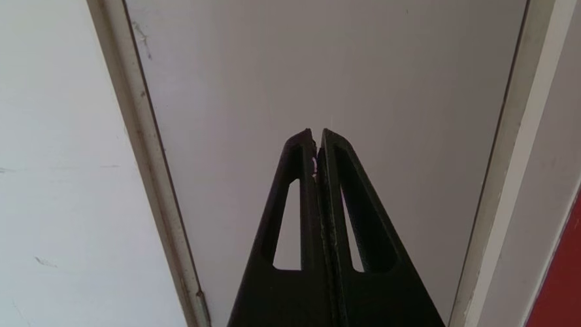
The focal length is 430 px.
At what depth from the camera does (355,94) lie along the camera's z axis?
0.623 meters

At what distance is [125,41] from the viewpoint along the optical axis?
23.08 inches

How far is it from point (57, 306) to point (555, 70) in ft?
3.210

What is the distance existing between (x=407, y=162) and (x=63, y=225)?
23.64 inches

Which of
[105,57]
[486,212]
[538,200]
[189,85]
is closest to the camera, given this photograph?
[105,57]

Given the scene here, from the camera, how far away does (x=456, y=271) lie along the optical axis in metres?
0.828

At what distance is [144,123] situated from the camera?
0.659 meters

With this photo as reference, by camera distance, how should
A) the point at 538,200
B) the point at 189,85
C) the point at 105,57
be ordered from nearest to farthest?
the point at 105,57 → the point at 189,85 → the point at 538,200

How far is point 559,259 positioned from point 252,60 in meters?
0.600

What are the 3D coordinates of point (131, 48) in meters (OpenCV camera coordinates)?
(-0.223, -0.162, 0.592)

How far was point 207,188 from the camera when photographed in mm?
729

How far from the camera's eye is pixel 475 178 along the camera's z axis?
2.310 ft

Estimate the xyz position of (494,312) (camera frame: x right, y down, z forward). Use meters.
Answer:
(0.397, 0.289, 0.834)

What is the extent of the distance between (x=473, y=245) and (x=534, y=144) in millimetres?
246

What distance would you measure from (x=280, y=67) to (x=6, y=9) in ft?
1.184

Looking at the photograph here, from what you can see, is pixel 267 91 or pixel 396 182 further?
pixel 396 182

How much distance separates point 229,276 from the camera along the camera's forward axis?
2.802ft

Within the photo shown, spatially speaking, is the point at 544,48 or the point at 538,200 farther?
the point at 538,200

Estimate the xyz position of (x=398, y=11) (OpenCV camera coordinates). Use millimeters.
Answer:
(141, -199, 557)

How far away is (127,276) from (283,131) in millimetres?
429

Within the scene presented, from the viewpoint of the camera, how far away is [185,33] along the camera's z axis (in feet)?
1.897

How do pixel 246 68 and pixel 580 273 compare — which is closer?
pixel 246 68

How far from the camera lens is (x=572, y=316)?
27.27 inches
